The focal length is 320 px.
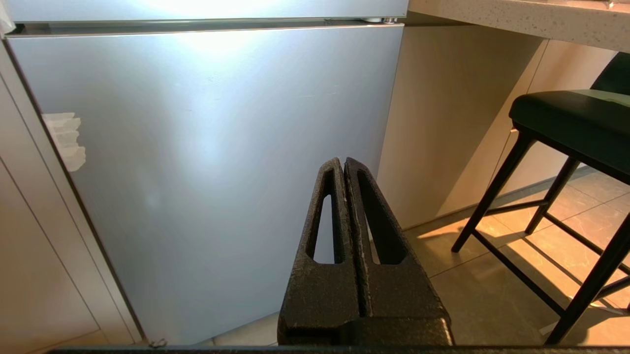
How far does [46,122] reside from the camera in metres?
0.45

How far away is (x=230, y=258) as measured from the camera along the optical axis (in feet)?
2.43

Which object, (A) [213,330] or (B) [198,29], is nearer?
(B) [198,29]

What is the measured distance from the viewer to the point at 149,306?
0.71 meters

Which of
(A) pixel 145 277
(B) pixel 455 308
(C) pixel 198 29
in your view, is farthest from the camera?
(B) pixel 455 308

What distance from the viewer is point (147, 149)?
0.53 metres

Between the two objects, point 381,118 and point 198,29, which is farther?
point 381,118

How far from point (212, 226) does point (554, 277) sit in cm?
125.4

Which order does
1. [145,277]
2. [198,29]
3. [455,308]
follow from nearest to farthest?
[198,29] → [145,277] → [455,308]

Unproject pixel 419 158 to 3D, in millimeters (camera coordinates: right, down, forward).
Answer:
(325, -63, 1008)

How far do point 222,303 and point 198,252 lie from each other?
19.6cm

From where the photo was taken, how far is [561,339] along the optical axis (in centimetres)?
94.8

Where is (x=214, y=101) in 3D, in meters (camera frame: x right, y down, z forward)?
(-0.176, -0.132, 0.542)

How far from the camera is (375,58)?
0.64m

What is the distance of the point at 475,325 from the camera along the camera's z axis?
3.219ft

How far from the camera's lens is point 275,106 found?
23.60 inches

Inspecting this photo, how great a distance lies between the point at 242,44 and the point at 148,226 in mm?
384

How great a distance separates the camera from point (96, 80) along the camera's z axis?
0.45 metres

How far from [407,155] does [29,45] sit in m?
0.86

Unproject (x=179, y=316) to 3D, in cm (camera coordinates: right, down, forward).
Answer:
(-33.3, 33.7, 76.3)

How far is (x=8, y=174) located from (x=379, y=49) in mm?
710

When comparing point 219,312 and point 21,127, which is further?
point 219,312

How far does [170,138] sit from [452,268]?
3.418ft
